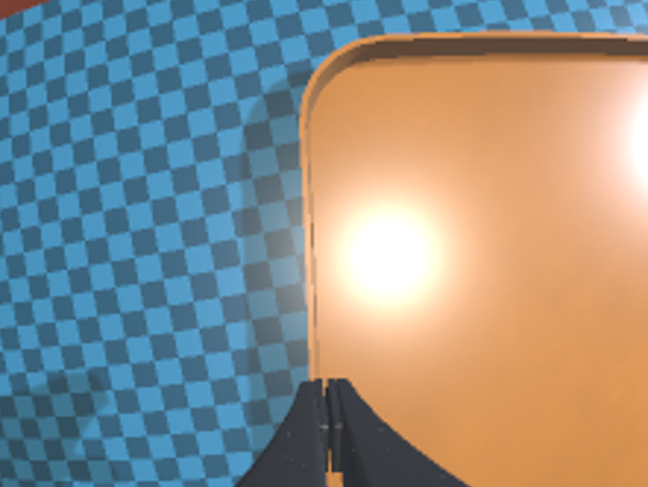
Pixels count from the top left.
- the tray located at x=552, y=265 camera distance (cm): 21.3
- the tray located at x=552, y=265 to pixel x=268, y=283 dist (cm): 12.4
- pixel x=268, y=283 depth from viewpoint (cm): 21.9
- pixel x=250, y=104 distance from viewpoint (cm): 21.9
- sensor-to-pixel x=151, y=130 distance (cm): 22.0
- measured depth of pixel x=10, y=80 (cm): 22.3
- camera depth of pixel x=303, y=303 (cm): 21.9
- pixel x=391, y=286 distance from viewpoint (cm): 21.5
